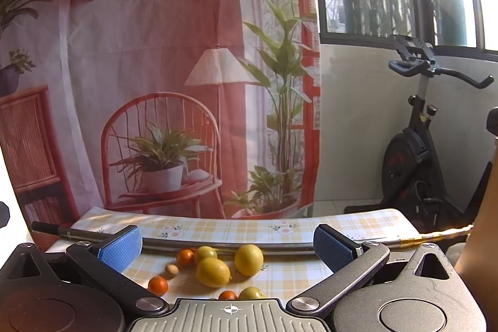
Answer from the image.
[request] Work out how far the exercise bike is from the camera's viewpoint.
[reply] 768 millimetres
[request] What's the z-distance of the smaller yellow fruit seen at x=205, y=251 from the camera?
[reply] 497 millimetres
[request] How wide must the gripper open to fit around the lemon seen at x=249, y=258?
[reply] 54 millimetres
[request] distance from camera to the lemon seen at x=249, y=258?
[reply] 468 millimetres
